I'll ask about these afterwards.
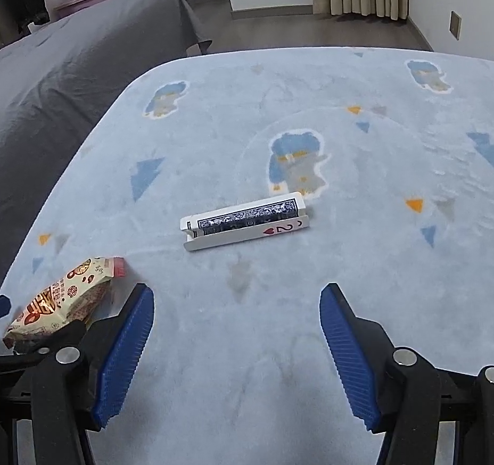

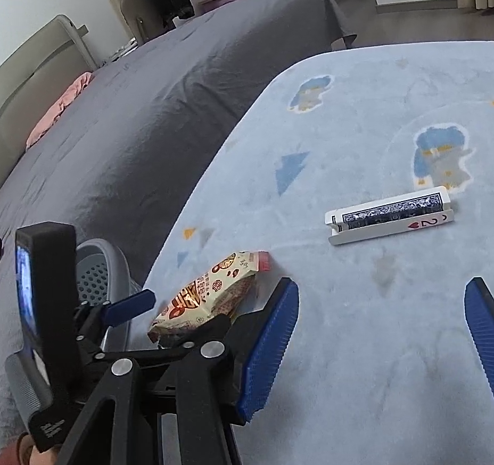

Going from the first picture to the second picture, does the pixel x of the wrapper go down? no
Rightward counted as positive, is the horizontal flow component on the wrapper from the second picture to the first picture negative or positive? negative
